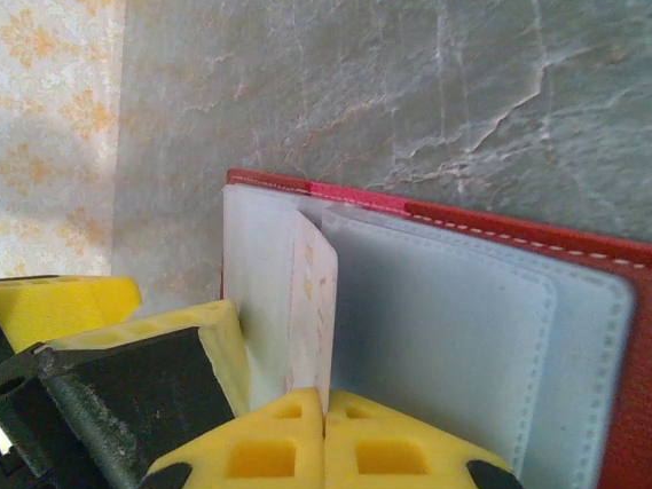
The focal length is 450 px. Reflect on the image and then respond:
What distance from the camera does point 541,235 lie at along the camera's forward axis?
0.230ft

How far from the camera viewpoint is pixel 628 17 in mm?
62

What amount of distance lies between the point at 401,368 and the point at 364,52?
78 millimetres

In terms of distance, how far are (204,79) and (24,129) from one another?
392mm

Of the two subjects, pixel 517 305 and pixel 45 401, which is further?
pixel 45 401

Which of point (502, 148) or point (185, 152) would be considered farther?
point (185, 152)

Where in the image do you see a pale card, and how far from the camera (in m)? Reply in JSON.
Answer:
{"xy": [313, 299], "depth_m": 0.101}

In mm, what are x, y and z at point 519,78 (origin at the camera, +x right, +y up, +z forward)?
(33, 29, 76)

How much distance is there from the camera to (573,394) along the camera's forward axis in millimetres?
63

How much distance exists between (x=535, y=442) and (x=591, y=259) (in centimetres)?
2.9

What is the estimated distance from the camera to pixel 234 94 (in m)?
0.195

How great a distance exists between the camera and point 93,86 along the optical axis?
1.732 feet

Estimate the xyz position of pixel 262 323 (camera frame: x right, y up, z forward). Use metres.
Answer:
(-0.021, -0.026, 0.147)

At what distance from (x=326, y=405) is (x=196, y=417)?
5.5 cm

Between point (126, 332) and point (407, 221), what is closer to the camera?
point (407, 221)

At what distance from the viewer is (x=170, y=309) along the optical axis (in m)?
0.287

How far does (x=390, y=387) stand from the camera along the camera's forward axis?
0.318 ft

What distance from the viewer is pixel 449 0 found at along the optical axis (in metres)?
0.090
